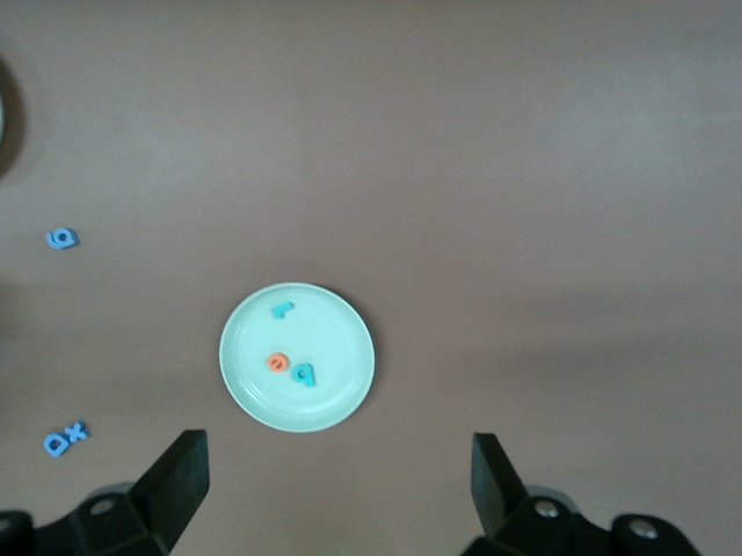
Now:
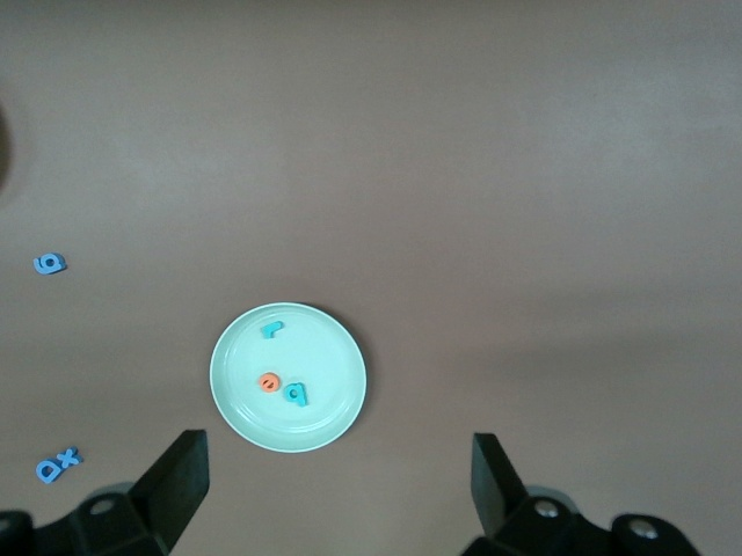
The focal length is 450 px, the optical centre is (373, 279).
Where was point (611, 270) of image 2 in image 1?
[619, 260]
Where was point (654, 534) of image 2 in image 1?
on the gripper
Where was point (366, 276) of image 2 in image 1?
[378, 259]
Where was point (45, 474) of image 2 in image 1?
[53, 447]
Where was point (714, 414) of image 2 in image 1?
[715, 404]
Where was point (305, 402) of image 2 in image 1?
[313, 383]
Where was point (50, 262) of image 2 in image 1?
[62, 237]
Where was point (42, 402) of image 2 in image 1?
[51, 376]
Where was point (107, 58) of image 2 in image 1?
[125, 33]
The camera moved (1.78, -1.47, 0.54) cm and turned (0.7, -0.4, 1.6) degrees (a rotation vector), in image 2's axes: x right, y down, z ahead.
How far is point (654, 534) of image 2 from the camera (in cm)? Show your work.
In image 1: it moves with the camera, so can't triangulate
Estimated depth ≈ 9.2 cm
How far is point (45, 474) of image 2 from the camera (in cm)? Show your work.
In image 1: (53, 447)
Lens distortion: small
Corrected for the turn = (53, 447) rotated by (-0.7, 0.4, -1.6) degrees = (61, 461)
Shift in x = 61 − 45 = 16 px
Pixels from centre = 61 − 373 = -312 px
Depth = (focal length × move right − pixels from centre × move ahead) / shift = (450 × 1.78 − (-312) × 0.54) / 16 = (801 − (-168.48)) / 16 = 969.48 / 16 = 60.6 cm
